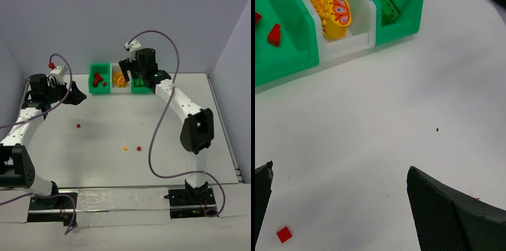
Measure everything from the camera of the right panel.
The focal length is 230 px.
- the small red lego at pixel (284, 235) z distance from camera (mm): 316
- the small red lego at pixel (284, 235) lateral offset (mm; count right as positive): -81
